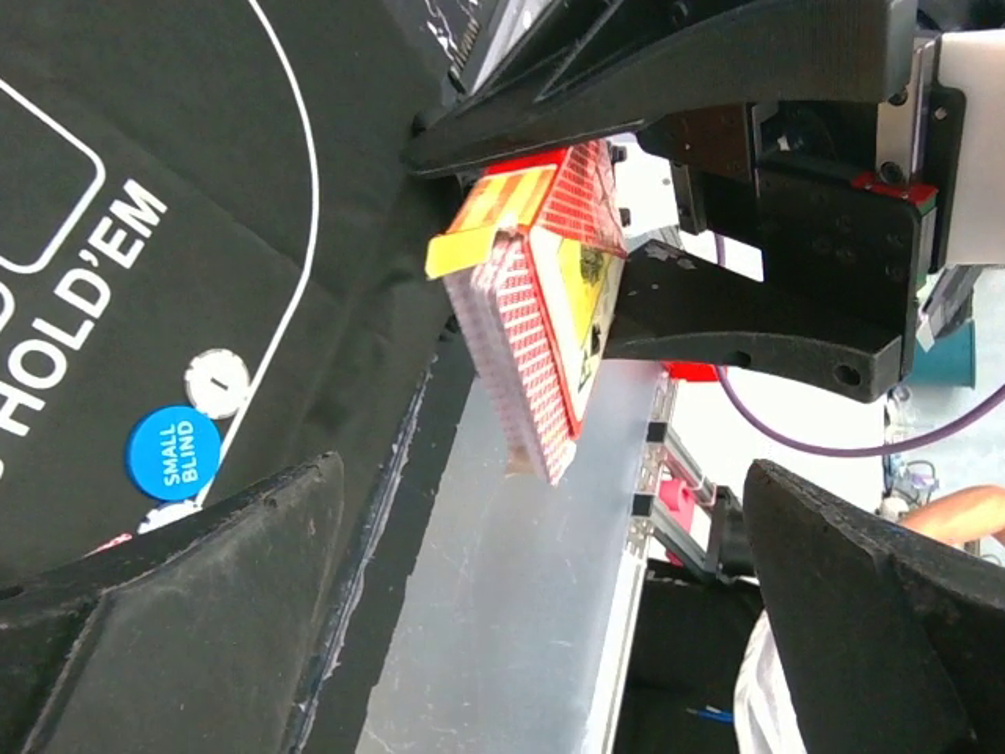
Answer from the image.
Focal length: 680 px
From this photo, how wide is the blue button? (Unit: centimeters) 4.7
Camera distance of the blue button? (Unit: centimeters) 36.1
